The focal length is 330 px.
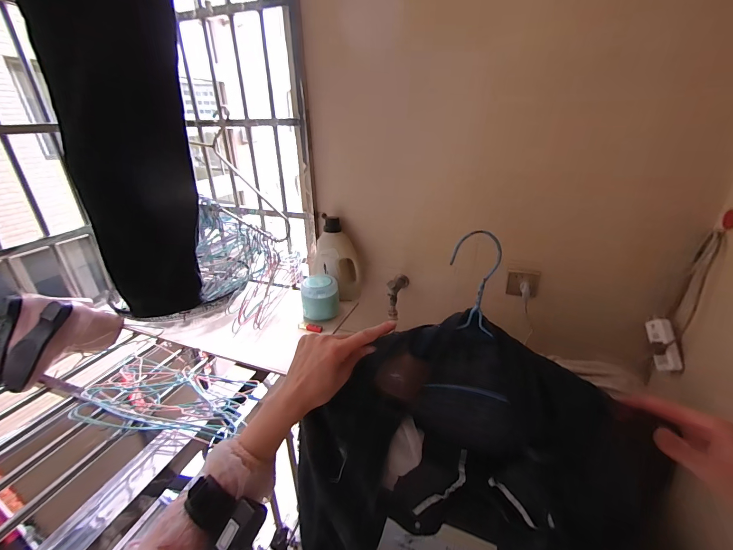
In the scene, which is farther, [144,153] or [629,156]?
[629,156]

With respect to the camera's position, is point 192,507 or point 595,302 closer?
point 192,507

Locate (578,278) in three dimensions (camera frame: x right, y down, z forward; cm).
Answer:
(72.3, 1.1, 113.2)

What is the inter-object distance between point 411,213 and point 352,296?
1.264 ft

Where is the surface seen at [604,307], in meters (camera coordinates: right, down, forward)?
(0.771, 0.104, 1.074)

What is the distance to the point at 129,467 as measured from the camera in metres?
0.64

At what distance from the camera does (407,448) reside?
45.5cm

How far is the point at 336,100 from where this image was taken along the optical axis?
3.561 feet

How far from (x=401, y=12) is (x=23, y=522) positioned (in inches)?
59.57

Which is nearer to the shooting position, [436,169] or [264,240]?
[264,240]

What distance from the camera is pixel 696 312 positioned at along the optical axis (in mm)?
822

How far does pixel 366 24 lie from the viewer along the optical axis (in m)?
1.03

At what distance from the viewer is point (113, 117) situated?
0.64 m

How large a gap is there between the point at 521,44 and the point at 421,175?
51.1 centimetres

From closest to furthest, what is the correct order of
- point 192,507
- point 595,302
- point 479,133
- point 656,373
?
point 192,507, point 656,373, point 595,302, point 479,133

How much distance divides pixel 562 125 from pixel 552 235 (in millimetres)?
374

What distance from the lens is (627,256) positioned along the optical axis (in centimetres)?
103.8

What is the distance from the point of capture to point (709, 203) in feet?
2.92

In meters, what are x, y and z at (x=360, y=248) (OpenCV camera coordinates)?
(-0.023, -0.096, 1.211)

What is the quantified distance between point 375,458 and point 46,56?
844 mm

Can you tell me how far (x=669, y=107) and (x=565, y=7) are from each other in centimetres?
42.8

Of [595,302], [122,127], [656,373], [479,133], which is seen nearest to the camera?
[122,127]

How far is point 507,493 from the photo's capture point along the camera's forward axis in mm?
449
